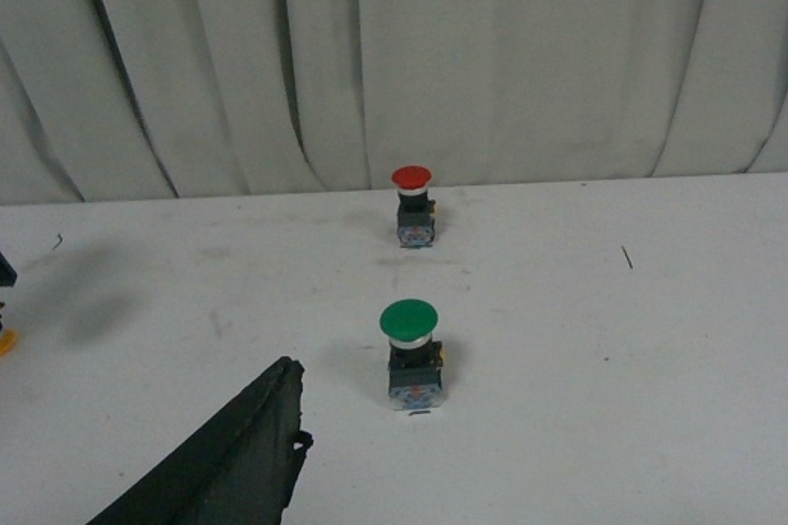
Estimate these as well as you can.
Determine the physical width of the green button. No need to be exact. 4 cm
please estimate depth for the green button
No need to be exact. 40 cm
